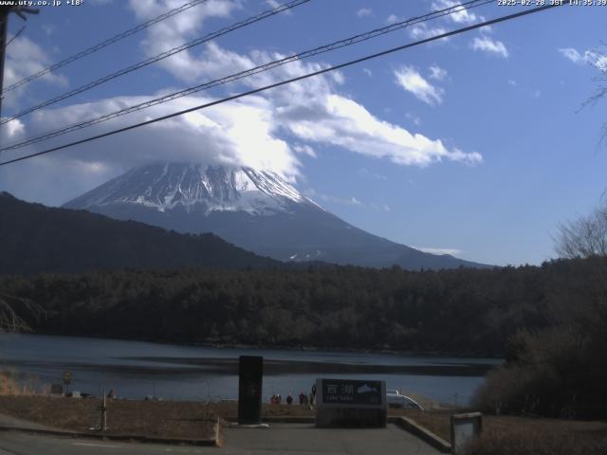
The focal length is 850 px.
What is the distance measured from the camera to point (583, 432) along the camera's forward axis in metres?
13.0

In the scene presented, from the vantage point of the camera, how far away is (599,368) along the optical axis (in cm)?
2783

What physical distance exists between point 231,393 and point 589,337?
25.4 metres

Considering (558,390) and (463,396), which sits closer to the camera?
(558,390)

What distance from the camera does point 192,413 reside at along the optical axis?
63.2ft

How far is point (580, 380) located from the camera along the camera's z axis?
94.6 ft

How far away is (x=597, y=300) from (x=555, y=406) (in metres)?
3.84

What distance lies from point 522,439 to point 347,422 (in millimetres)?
7903

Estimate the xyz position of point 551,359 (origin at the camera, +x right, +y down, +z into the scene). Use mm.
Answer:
(8888, 4741, 30609)

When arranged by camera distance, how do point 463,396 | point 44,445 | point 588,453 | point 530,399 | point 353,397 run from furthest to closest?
1. point 463,396
2. point 530,399
3. point 353,397
4. point 44,445
5. point 588,453

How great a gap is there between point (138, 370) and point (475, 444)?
6693cm

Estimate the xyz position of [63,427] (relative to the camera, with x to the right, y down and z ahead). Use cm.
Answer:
(-472, 392, 1678)

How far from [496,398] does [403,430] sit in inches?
451

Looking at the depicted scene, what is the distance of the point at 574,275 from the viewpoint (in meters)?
39.7

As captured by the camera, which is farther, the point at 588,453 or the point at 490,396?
the point at 490,396

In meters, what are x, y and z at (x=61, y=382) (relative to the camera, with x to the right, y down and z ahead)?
(-15.92, 10.19, 56.12)

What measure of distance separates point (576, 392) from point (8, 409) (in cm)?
1827

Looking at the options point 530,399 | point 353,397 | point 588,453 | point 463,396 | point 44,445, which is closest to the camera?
point 588,453

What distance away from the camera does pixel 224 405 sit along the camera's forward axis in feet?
71.8

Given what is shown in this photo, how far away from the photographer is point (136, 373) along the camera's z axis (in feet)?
232

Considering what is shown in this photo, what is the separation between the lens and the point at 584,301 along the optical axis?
33438 millimetres

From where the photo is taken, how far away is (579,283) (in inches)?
1443

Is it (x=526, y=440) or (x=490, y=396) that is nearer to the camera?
(x=526, y=440)
